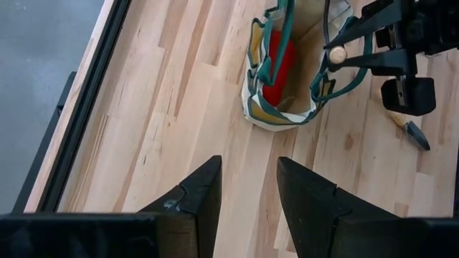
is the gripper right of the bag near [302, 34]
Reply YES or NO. NO.
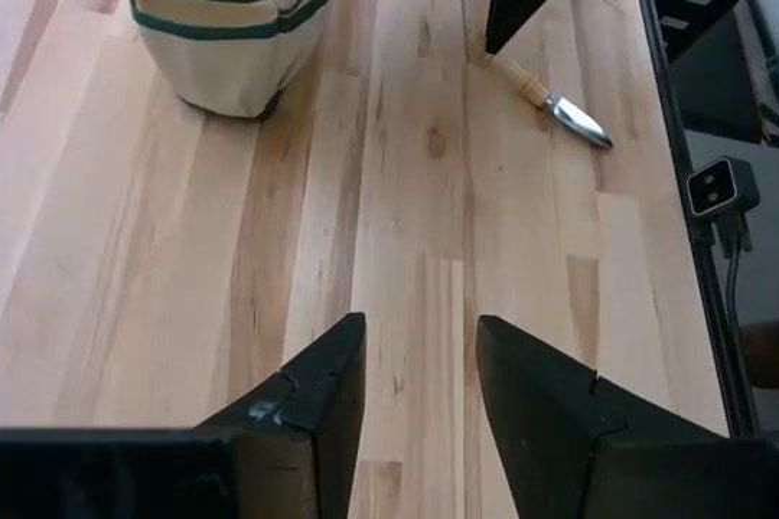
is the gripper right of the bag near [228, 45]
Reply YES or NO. YES.
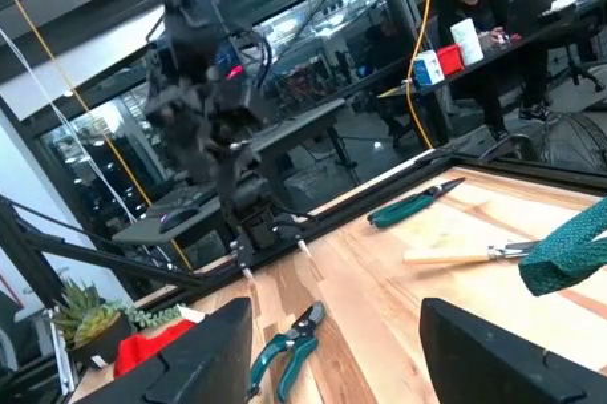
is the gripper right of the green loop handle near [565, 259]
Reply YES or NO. NO.
